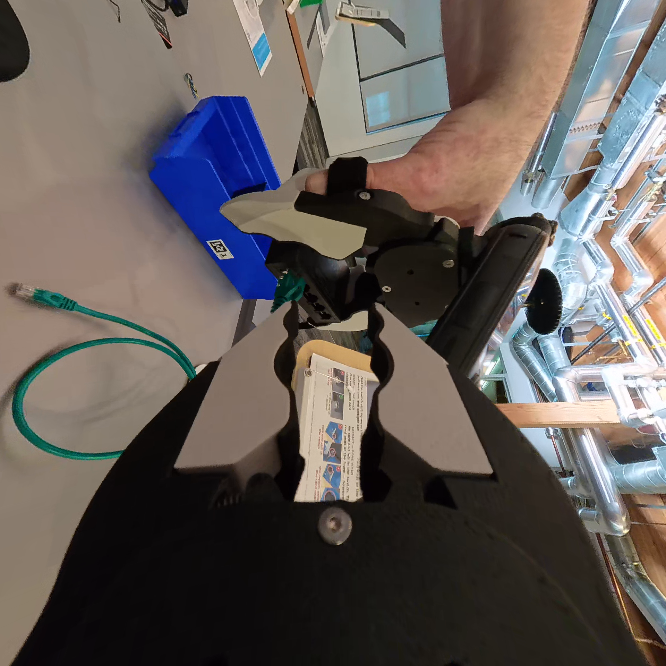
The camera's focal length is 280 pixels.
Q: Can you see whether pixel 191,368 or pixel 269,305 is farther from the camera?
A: pixel 269,305
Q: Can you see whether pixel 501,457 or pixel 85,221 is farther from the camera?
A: pixel 85,221
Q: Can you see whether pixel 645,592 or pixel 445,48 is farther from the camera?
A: pixel 645,592
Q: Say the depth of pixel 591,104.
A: about 252.7 centimeters
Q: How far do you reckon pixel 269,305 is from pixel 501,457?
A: about 68.6 centimeters
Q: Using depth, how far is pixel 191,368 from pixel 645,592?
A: about 376.7 centimeters
